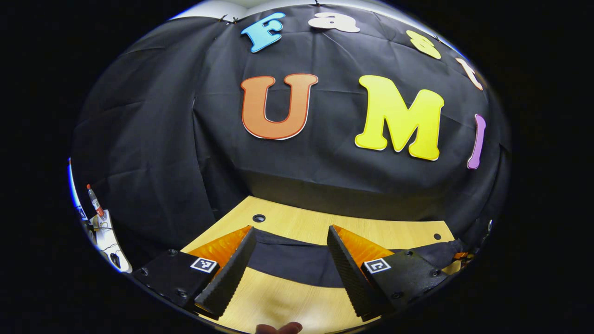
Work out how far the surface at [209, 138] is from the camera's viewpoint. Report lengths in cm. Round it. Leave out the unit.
63

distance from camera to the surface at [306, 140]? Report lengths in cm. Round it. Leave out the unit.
53

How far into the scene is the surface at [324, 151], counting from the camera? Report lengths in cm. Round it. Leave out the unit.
52

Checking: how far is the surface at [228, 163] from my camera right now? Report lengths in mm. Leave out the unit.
665

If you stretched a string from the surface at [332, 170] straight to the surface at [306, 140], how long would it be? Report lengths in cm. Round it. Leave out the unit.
16

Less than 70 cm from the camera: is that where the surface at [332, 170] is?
Yes

